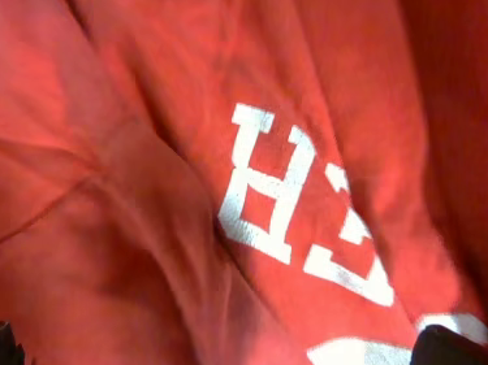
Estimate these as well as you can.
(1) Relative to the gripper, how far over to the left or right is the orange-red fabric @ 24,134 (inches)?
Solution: 3.0 left
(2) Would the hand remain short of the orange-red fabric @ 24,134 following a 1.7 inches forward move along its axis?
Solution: Yes
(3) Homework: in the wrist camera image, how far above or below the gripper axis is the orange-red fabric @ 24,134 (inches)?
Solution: 0.8 up
